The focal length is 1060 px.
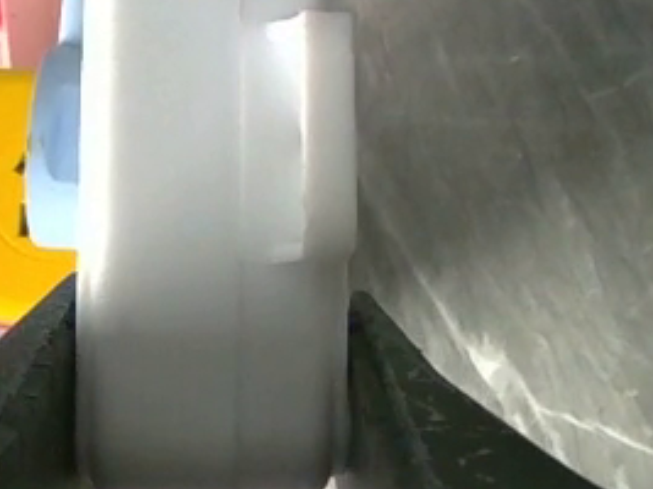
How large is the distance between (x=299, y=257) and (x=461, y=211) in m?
0.17

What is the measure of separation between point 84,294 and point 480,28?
156 mm

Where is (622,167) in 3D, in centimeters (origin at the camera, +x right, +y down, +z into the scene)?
(5.7, -1.5, 20.8)

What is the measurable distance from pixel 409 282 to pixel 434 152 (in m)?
0.05

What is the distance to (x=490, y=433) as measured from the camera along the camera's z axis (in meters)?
0.10

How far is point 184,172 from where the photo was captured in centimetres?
11.5

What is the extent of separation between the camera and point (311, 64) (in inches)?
4.41

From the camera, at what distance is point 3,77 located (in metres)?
0.24

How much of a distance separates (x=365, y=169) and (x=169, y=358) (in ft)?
0.70

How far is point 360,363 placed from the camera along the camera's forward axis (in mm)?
116

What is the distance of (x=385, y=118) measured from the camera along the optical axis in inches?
12.05

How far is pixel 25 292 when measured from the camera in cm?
23.2

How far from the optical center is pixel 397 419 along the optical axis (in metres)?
0.10

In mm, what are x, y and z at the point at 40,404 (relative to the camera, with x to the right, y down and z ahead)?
(-27, 15, 100)

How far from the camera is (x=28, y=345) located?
0.379 ft

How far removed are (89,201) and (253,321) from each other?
0.02 meters

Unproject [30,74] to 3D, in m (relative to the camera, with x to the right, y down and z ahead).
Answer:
(-0.068, -0.039, 0.237)
